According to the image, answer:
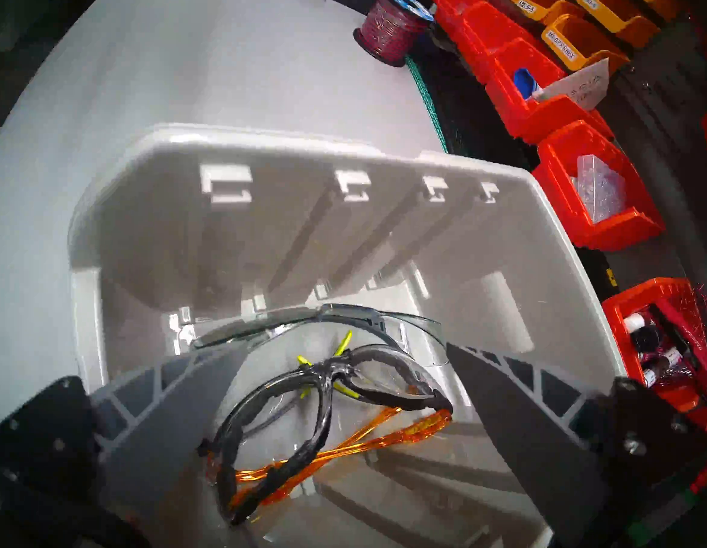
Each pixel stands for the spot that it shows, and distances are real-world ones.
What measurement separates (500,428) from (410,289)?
0.169 metres

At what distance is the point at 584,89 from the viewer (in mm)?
274

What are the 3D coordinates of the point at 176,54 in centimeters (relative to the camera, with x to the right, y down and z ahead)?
(-17.1, -21.2, 23.8)

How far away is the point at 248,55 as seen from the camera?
0.928ft

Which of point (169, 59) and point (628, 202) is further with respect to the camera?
point (628, 202)

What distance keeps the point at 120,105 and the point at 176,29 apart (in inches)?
5.50

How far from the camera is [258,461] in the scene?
153 mm

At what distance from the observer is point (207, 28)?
0.893 ft

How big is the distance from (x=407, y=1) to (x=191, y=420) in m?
0.548

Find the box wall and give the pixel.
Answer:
[259, 229]

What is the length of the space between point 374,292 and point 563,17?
0.462 metres

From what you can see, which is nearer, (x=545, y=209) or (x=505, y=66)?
(x=545, y=209)

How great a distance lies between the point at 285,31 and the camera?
0.334m

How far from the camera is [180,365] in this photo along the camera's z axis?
7.9cm

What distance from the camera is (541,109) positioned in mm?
259

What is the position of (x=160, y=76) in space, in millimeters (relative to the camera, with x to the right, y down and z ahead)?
(-171, -175, 220)

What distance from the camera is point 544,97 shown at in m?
0.283
